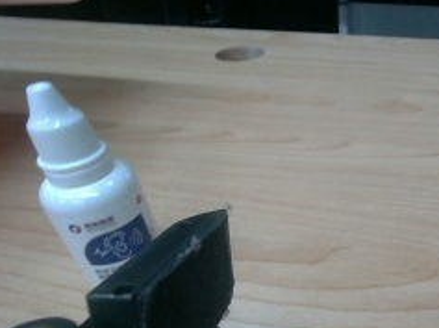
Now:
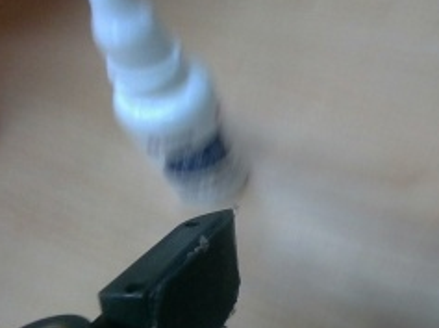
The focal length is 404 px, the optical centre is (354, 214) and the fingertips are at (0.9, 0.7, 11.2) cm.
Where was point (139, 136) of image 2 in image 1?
[61, 226]
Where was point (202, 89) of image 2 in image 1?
[125, 181]
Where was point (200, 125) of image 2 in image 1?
[121, 212]
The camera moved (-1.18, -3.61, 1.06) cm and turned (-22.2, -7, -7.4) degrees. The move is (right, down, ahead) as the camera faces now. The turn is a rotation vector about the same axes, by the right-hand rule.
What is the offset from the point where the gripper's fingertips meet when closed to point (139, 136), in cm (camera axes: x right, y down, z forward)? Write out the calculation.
In image 1: (61, 226)
Lens distortion: small
Without the rotation = (61, 226) rotated by (22.2, 7, 7.4) degrees = (122, 32)
Disparity in y = 32 - 136 = -104 px
Pixels from centre = 32 - 214 = -182 px
Depth = (focal length × move down - pixels from centre × move ahead) / disparity = (404 × (-3.61) - (-182) × 1.06) / (-104) = (-1458.44 - (-192.92)) / (-104) = -1265.52 / (-104) = 12.2 cm
Right of the camera = (x - centre x) × depth / focal length = (139 - 354) × 12.2 / 404 = -6.5 cm
Down from the camera = (y - centre y) × depth / focal length = (136 - 214) × 12.2 / 404 = -2.4 cm
Offset = (right, down, depth) - fingertips = (-6.5, -2.4, 12.2) - (0.9, 0.7, 11.2) = (-7.4, -3.1, 1.0) cm
Between the fingers? no
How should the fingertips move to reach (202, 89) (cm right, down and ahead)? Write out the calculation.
In image 1: (125, 181)
Lens distortion: small
Without the rotation = (125, 181) rotated by (22.2, 7, 7.4) degrees = (179, -12)
Disparity in y = -12 - 89 = -101 px
Pixels from centre = -12 - 214 = -226 px
Depth = (focal length × move down - pixels from centre × move ahead) / disparity = (404 × (-3.61) - (-226) × 1.06) / (-101) = (-1458.44 - (-239.56)) / (-101) = -1218.88 / (-101) = 12.1 cm
Right of the camera = (x - centre x) × depth / focal length = (202 - 354) × 12.1 / 404 = -4.6 cm
Down from the camera = (y - centre y) × depth / focal length = (89 - 214) × 12.1 / 404 = -3.7 cm
Offset = (right, down, depth) - fingertips = (-4.6, -3.7, 12.1) - (0.9, 0.7, 11.2) = (-5.5, -4.4, 0.9) cm
Between the fingers? no
